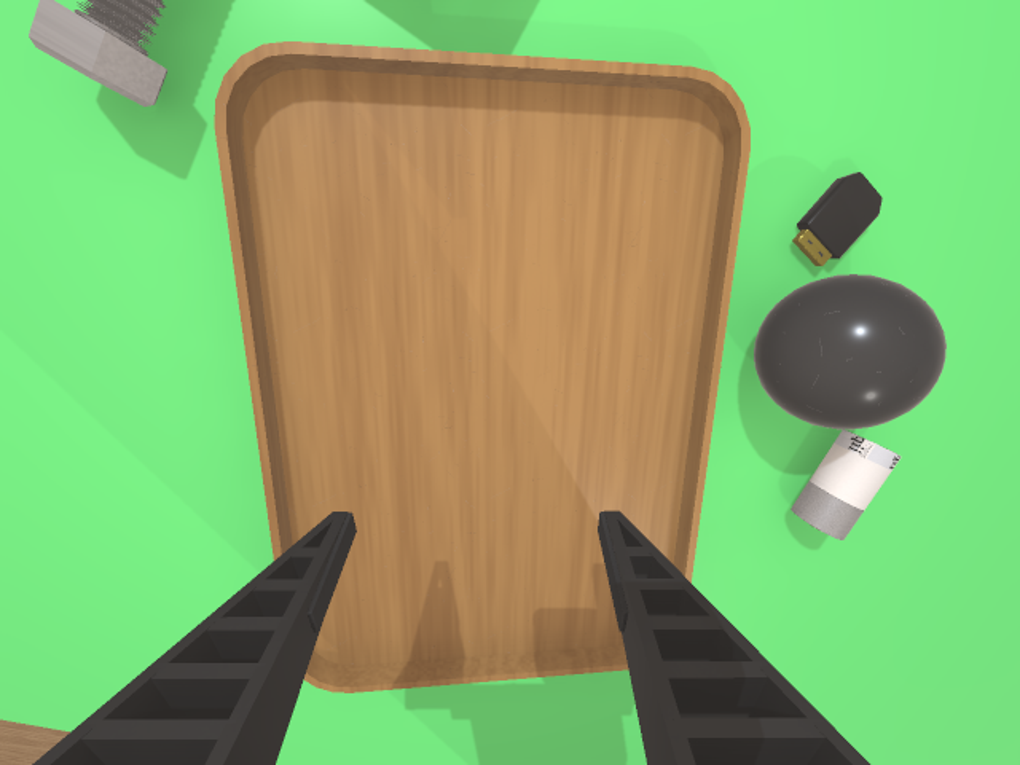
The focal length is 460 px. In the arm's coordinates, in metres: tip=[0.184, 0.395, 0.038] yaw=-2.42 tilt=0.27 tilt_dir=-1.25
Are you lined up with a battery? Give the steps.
Battery: at (845, 485)
Going straight down, the gripper lands at: (470, 420)
Error right in the picture ≈ 0.182 m
Error up in the picture ≈ -0.036 m
Picture right, in the arm's axes = (cos(yaw), sin(yaw)) = (cos(-2.42), sin(-2.42)) = (-0.751, -0.661)
Picture up, in the arm's axes = (-sin(yaw), cos(yaw)) = (0.661, -0.751)
Move = error right × picture right + error up × picture up = 0.182 × (-0.751, -0.661) + (-0.036) × (0.661, -0.751) = (-0.160, -0.093) m
Target = tip + move = (0.184, 0.395) + (-0.160, -0.093) = (0.024, 0.302) m
Distance to move = √((-0.160)² + (-0.093)²) = 0.185 m
Lined up (within 0.02 m)? 0.185 ≥ 0.02, so no
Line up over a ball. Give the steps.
Ball: at (850, 351)
Going straight down, the gripper lands at: (470, 420)
Error right in the picture ≈ 0.137 m
Error up in the picture ≈ 0.039 m
Picture right, in the arm's axes = (cos(yaw), sin(yaw)) = (cos(-2.42), sin(-2.42)) = (-0.751, -0.661)
Picture up, in the arm's axes = (-sin(yaw), cos(yaw)) = (0.661, -0.751)
Move = error right × picture right + error up × picture up = 0.137 × (-0.751, -0.661) + 0.039 × (0.661, -0.751) = (-0.077, -0.120) m
Target = tip + move = (0.184, 0.395) + (-0.077, -0.120) = (0.107, 0.275) m
Distance to move = √((-0.077)² + (-0.120)²) = 0.143 m
Lined up before moving (within 0.02 m)? 0.143 ≥ 0.02, so no
